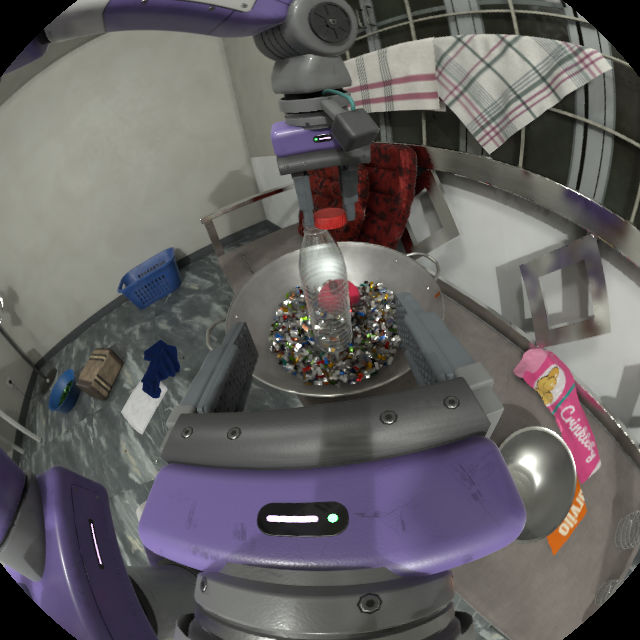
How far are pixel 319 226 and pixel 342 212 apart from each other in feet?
0.114

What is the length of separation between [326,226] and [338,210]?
3.3cm

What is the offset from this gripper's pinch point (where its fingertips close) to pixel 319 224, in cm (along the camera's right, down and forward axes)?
(-0.2, -12.3, 13.2)

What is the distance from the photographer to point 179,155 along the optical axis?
1.455m

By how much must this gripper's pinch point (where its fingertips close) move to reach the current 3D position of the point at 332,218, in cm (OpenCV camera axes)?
(1.4, -12.7, 12.2)

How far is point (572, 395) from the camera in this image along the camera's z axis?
32.4 centimetres

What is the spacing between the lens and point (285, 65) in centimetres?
12.3

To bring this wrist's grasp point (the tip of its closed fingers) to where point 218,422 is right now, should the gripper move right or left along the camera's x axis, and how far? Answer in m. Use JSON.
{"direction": "left", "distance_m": 0.033}

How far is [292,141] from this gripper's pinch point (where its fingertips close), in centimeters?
17.5

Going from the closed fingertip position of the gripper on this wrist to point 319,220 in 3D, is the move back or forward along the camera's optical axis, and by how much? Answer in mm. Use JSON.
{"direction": "forward", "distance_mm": 127}

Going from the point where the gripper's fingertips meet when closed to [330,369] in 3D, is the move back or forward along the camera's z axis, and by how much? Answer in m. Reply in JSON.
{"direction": "forward", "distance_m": 0.343}

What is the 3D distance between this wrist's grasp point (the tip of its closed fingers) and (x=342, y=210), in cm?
20.2

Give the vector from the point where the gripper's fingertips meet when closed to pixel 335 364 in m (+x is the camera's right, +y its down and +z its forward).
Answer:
(0.032, 0.092, 0.362)

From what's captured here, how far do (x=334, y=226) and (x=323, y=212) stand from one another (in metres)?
0.030

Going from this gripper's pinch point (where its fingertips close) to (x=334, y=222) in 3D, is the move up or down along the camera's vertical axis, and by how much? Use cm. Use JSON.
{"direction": "up", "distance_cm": 12.3}

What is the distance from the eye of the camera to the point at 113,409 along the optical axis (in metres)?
0.990

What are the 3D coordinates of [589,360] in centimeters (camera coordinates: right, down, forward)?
(74.3, 11.2, 35.8)

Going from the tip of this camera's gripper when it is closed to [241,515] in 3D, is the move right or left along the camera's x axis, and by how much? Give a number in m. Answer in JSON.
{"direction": "left", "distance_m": 0.019}

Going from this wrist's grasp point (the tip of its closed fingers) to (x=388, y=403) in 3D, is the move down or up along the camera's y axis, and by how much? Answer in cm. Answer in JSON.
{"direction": "down", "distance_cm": 1.8}

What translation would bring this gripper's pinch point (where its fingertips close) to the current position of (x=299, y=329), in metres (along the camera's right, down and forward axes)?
(-0.051, 0.019, 0.426)
